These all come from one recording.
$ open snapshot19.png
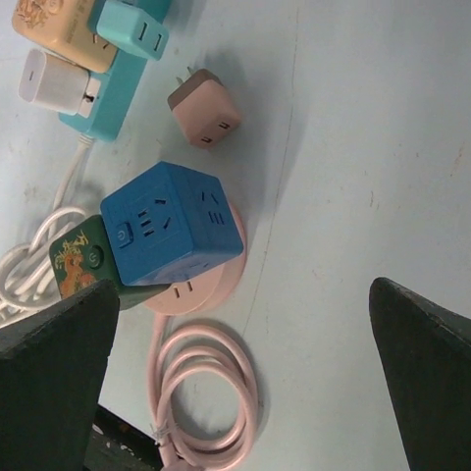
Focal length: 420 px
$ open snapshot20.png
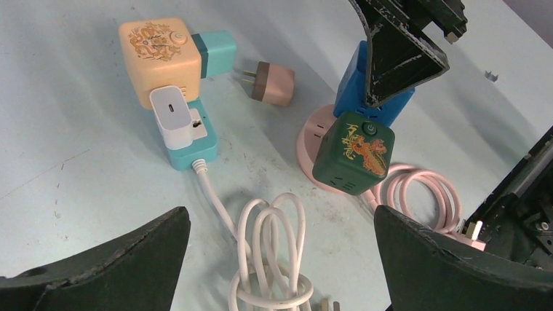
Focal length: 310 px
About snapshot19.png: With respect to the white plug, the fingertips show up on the right side of the frame.
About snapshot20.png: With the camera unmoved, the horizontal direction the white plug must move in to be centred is right.
